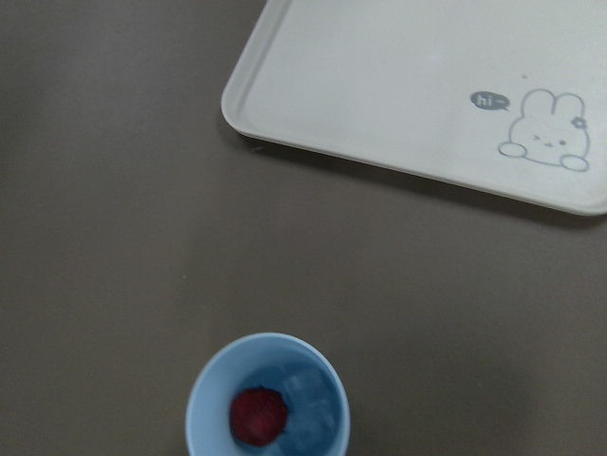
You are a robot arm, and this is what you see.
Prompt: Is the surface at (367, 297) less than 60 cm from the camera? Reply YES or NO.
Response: YES

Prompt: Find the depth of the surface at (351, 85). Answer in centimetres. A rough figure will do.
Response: 36 cm

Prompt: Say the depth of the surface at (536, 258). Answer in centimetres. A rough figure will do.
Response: 29 cm

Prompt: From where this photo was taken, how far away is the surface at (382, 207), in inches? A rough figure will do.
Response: 12 in

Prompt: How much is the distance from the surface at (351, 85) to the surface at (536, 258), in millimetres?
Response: 190 mm

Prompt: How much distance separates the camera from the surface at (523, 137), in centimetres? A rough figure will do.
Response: 32 cm

